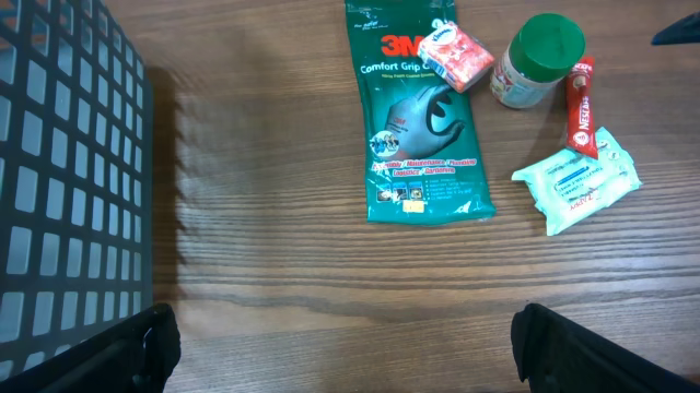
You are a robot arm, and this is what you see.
> Horizontally speaking, is the red packet at pixel (580,127) right of the tool tip? (Y/N)
Y
> The jar at pixel (545,49) — how much sideways and how much up or down to line up? Tell me briefly.
I'd say 0.191 meters to the right and 0.050 meters up.
> What is the lateral distance, with direction, from the gripper tips to the grey basket at pixel (77,96)? Tell me briefly.
Maybe 0.206 meters to the left.
> how far till the fingertips are even with the grey basket at pixel (77,96)
Tell me briefly.
That'd be 0.199 meters.
> camera view, up or down, to get the fingers pointed at the grey basket at pixel (77,96)
Tell me briefly.
Up, toward the grey basket at pixel (77,96).
> After going 0.12 meters forward, am I still short of the red packet at pixel (580,127)? (Y/N)
Y
> What depth does the camera see the jar at pixel (545,49) at? Tell me briefly.
Its depth is about 0.346 meters.
